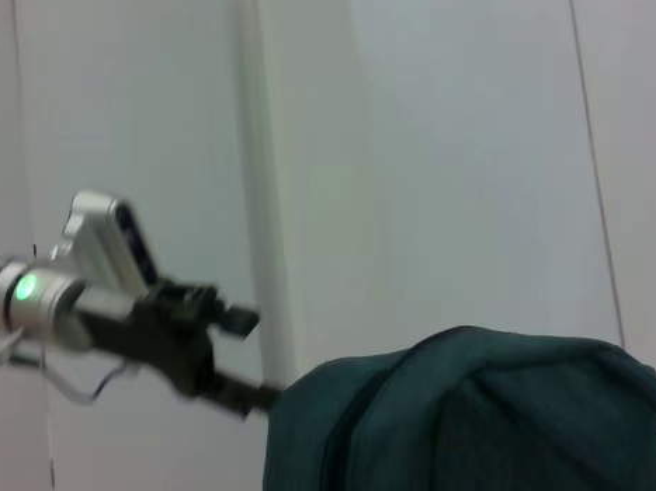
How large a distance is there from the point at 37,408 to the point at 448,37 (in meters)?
0.770

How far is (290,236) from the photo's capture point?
3.801ft

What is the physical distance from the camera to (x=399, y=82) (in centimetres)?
88.8

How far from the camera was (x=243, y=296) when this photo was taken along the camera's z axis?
1.242 metres

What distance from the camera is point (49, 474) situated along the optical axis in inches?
46.54

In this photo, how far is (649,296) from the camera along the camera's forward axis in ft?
2.132

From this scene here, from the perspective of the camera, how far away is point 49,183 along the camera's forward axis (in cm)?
120.9

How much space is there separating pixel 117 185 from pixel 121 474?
0.412 m

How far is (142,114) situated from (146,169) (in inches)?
3.22

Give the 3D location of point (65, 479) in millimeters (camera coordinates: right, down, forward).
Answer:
(-367, 327, 1186)

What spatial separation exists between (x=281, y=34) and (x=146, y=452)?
61.4cm

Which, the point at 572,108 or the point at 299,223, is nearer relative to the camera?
the point at 572,108

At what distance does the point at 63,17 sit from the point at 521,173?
788 millimetres

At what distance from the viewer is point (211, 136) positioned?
49.37 inches

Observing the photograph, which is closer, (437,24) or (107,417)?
(437,24)

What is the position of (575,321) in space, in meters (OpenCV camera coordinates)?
(0.203, 0.063, 0.713)

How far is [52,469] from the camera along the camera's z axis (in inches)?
46.58

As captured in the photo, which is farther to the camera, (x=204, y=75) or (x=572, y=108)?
(x=204, y=75)

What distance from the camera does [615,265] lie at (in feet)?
2.211

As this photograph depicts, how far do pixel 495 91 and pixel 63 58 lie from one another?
2.372 ft

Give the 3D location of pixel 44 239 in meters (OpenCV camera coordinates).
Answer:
(-0.404, -0.009, 1.200)
